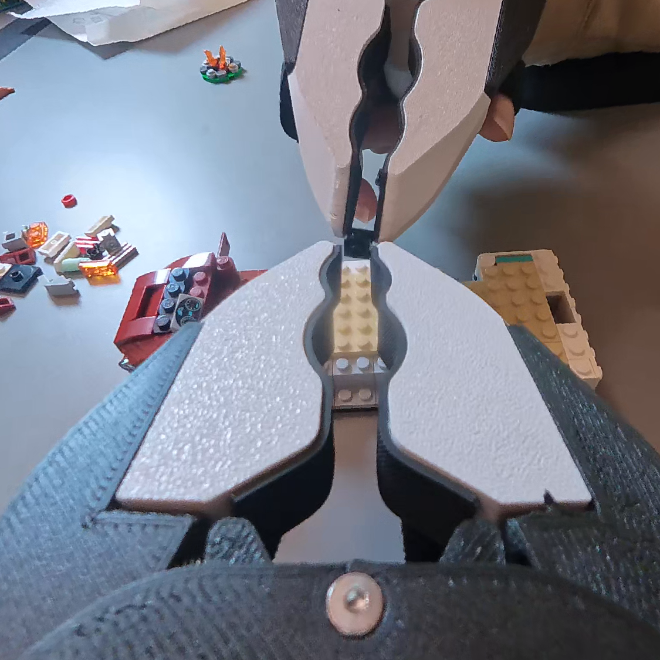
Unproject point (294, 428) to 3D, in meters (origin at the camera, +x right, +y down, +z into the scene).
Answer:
(-0.005, 0.015, 0.076)

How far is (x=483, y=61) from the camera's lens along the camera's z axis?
137mm

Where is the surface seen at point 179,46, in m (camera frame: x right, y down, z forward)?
(-0.134, -0.257, 0.408)

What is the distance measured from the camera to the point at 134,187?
0.965ft

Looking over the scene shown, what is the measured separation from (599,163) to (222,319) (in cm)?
26.2

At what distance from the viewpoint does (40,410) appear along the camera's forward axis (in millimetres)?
211

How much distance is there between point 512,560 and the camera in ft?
0.208

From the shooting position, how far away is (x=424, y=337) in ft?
0.302

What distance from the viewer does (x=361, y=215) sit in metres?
0.193

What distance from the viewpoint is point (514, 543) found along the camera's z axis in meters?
0.063

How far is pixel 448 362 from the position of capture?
8.7cm

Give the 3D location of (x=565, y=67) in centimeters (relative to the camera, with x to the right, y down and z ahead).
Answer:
(15.7, -17.5, 28.6)

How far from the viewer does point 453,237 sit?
241 millimetres
